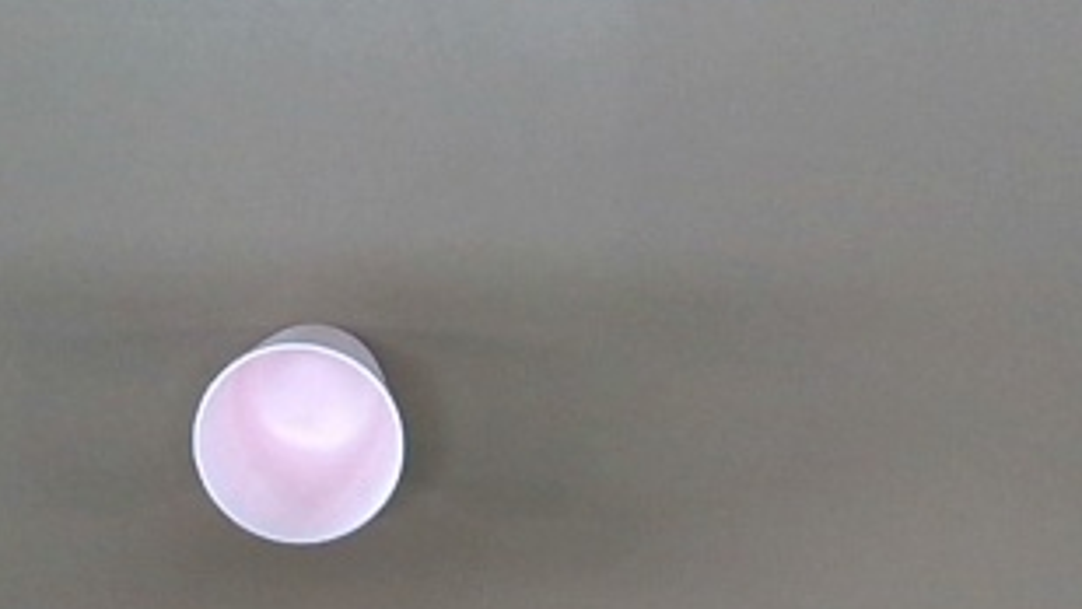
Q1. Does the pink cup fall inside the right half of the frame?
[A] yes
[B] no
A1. B

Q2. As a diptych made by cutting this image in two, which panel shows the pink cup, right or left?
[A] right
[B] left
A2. B

